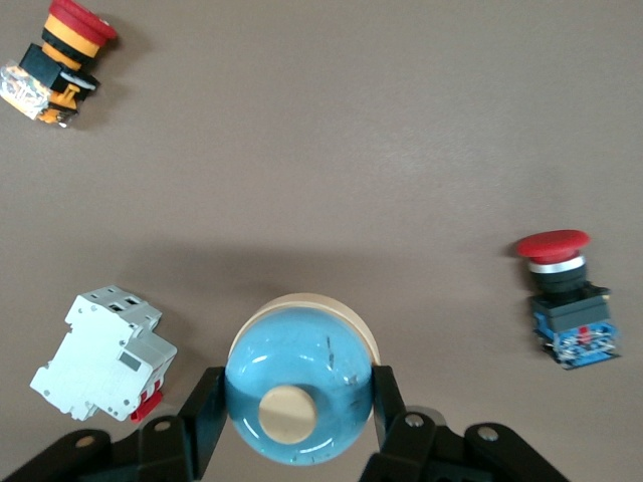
Query: Would the white breaker make it through a 0.1m-wide passage?
Result: yes
